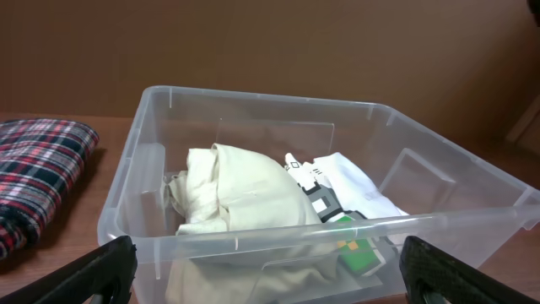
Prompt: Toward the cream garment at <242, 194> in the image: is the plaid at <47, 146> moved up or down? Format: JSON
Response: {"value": "down"}

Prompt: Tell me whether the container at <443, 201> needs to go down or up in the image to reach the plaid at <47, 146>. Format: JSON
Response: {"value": "up"}

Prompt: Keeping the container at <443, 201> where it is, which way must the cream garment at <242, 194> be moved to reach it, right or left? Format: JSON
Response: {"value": "right"}

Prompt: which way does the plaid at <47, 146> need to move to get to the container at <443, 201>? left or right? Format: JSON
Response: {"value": "right"}

